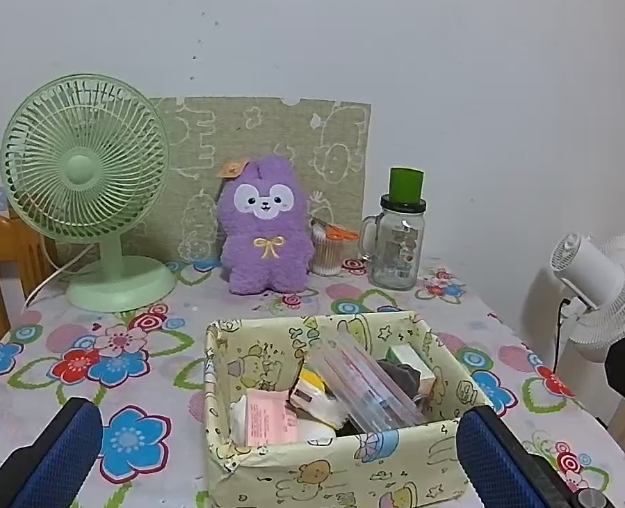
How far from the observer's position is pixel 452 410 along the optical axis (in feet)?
1.017

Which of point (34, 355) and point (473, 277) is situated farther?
point (473, 277)

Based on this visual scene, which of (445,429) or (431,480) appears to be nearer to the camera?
(445,429)

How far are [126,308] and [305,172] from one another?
1.221 feet

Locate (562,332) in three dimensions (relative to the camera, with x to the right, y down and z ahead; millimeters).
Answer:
(534, 158, 789)

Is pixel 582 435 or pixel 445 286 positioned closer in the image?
pixel 582 435

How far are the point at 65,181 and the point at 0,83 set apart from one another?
350mm

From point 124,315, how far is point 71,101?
0.295m

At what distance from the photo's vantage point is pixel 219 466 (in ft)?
0.721

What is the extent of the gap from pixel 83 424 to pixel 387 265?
60.2 cm

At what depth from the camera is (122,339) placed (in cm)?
48.8

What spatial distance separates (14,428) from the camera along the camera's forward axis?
315 mm

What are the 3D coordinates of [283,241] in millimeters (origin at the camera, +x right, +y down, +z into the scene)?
(-43, -18, 628)

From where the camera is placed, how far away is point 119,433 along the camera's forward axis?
0.339 m

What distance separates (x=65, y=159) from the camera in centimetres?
42.4

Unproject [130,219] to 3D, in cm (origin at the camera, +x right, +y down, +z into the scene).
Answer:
(-23.2, -4.6, 51.2)

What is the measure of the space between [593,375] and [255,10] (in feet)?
4.452

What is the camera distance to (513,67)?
0.728m

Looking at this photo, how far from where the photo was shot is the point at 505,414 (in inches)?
15.73

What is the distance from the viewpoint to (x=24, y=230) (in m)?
0.613

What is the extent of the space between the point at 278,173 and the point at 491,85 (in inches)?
17.84

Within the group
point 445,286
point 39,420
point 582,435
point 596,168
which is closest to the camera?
point 39,420

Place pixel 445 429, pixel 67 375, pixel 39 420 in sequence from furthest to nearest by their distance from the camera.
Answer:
pixel 67 375, pixel 39 420, pixel 445 429
